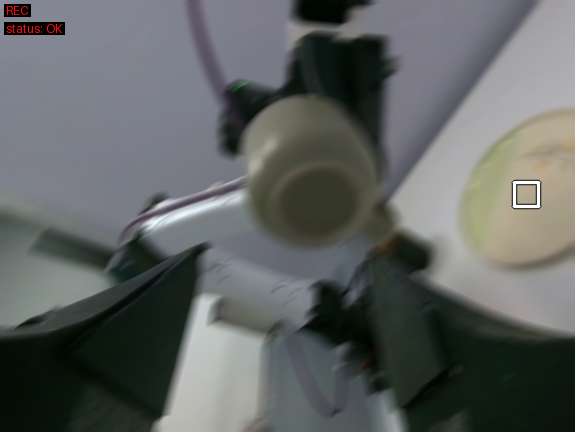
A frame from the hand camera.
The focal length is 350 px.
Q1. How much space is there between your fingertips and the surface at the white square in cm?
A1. 42.6

